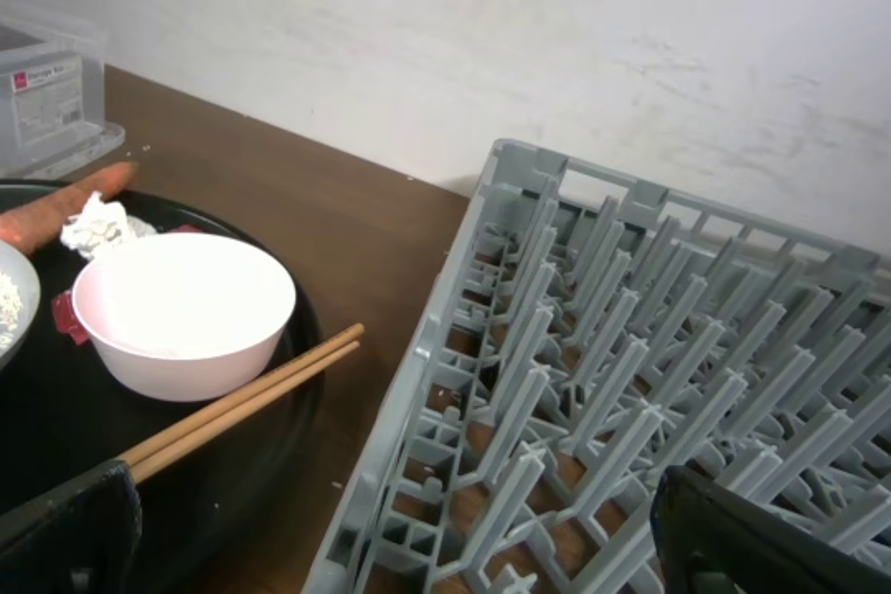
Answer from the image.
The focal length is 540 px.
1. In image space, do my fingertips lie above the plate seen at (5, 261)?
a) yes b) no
b) no
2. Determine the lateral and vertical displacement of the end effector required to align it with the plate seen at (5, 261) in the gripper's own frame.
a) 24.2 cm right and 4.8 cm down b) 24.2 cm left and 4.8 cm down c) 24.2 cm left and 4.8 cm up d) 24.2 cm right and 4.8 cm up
b) 24.2 cm left and 4.8 cm down
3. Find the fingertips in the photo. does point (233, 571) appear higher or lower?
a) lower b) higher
a) lower
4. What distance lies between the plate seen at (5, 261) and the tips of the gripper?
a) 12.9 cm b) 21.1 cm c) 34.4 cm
c) 34.4 cm
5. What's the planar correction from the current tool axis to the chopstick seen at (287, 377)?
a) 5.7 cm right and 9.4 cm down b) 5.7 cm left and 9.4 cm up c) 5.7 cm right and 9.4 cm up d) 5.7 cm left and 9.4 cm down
d) 5.7 cm left and 9.4 cm down
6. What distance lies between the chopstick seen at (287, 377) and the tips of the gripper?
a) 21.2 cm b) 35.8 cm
a) 21.2 cm
